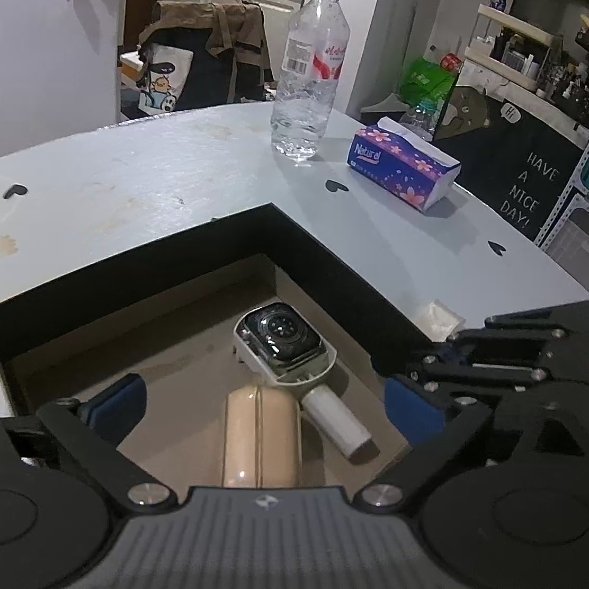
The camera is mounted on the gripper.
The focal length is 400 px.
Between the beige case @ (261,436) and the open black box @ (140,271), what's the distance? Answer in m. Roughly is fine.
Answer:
Going straight from the beige case @ (261,436) to the open black box @ (140,271) covers 0.12m.
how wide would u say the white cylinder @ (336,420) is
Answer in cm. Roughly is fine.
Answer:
Side to side, the width of the white cylinder @ (336,420) is about 2cm.
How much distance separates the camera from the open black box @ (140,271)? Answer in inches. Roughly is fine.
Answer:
Measured from the camera, the open black box @ (140,271) is 9in away.
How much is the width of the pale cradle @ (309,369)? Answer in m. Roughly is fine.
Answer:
The span of the pale cradle @ (309,369) from edge to edge is 0.06m.
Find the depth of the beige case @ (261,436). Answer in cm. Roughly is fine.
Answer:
The camera is separated from the beige case @ (261,436) by 18cm.
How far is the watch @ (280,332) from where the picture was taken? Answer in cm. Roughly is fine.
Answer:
The watch @ (280,332) has a depth from the camera of 24cm.
